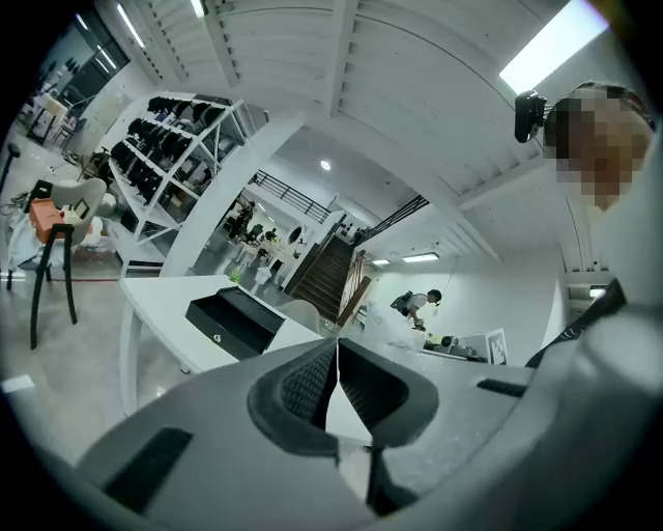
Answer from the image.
(1) depth of the box at pixel (233, 316)
I need it in inches. Answer in a sentence.
Solution: The camera's distance to the box at pixel (233, 316) comes out to 17.6 in.
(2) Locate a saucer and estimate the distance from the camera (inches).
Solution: No saucer in view, so I can't say.
